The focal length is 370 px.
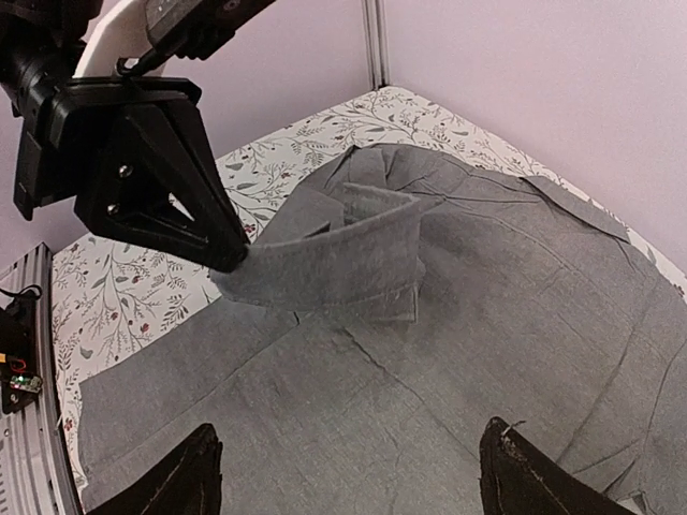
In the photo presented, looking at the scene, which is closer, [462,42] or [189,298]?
[189,298]

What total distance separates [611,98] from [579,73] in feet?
0.168

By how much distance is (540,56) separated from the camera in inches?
15.19

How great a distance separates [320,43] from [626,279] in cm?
61.3

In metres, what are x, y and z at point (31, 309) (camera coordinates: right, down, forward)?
(-0.455, 0.078, 0.391)

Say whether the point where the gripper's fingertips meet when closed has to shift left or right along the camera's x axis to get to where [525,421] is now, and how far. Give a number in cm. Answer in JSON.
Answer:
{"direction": "right", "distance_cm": 15.1}

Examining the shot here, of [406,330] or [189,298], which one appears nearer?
[406,330]

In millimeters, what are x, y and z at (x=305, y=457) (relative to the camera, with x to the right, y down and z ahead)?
(-33, 166, 269)

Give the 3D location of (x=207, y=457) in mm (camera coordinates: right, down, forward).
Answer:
(-37, 54, 83)

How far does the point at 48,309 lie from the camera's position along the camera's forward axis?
401 mm

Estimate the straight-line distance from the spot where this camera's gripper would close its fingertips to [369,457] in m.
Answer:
0.204

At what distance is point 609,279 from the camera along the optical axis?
0.333 meters

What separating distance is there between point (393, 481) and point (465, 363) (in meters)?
0.121

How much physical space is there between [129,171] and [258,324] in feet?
0.815

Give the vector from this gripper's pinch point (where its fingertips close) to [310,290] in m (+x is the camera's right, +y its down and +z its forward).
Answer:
(-0.017, -0.037, 0.069)

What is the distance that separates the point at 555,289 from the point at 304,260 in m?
0.301

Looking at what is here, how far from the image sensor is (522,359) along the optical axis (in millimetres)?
298

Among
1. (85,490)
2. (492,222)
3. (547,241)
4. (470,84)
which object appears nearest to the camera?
(85,490)

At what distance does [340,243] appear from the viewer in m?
0.157

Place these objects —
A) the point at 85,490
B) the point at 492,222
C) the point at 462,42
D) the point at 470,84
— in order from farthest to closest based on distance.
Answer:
the point at 470,84 → the point at 462,42 → the point at 492,222 → the point at 85,490

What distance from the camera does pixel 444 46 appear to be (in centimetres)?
52.0

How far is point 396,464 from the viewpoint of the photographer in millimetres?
259

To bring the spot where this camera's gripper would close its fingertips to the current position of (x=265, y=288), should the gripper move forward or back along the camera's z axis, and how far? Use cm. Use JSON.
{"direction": "forward", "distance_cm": 6.6}

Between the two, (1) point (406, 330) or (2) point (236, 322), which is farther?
(2) point (236, 322)

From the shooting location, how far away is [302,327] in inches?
13.69

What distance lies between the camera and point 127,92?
12.4cm

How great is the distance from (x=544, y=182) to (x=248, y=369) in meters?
0.427
